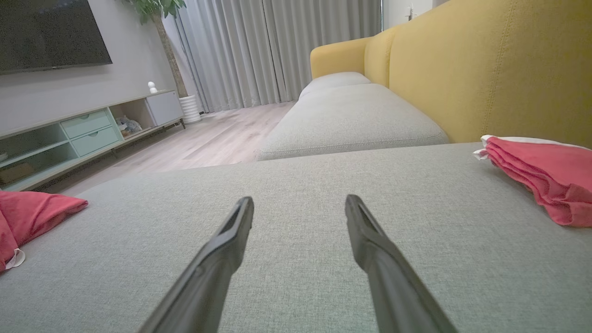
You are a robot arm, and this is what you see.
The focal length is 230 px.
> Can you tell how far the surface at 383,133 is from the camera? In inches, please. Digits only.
24.6
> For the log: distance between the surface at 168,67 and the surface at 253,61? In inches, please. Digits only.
47.4
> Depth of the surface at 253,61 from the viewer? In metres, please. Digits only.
3.411
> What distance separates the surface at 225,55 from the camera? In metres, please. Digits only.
3.426
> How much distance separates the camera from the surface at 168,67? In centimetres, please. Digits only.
314.2
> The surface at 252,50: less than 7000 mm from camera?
yes
